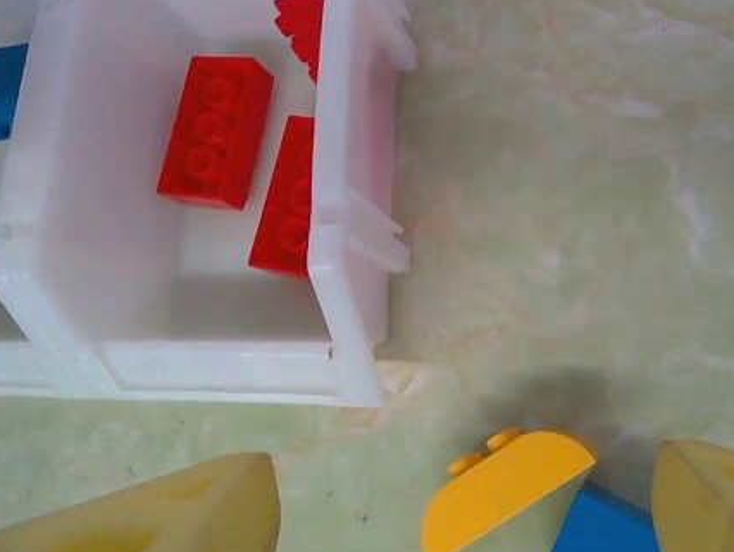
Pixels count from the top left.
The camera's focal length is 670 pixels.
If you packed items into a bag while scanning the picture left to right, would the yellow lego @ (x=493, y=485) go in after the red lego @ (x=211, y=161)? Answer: yes
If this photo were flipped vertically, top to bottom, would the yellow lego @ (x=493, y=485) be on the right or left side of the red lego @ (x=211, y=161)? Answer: right
